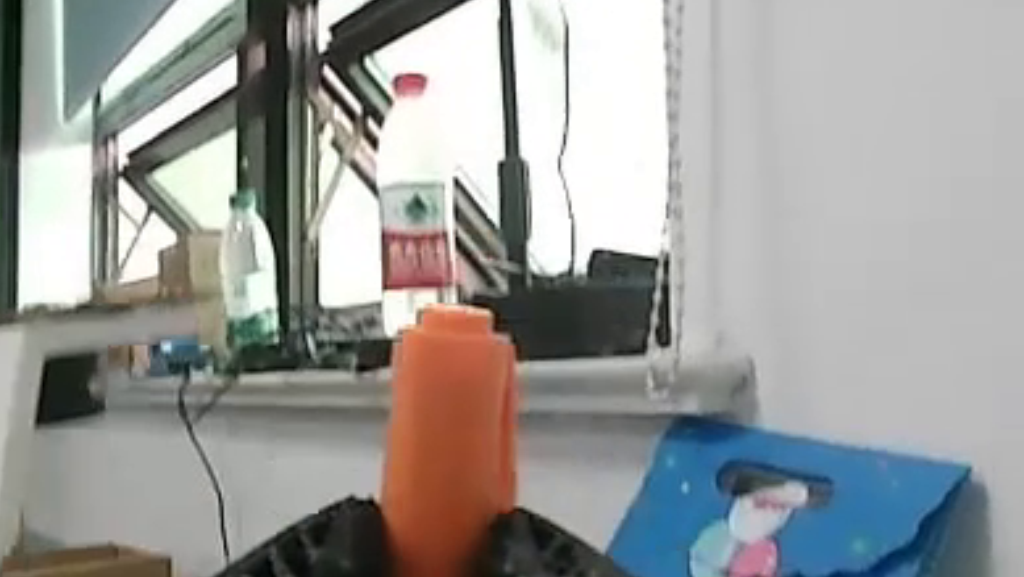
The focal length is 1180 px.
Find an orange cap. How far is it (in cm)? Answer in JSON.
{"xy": [448, 472], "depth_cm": 12.4}
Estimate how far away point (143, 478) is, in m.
1.48
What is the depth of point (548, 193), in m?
0.97
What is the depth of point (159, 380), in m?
1.37
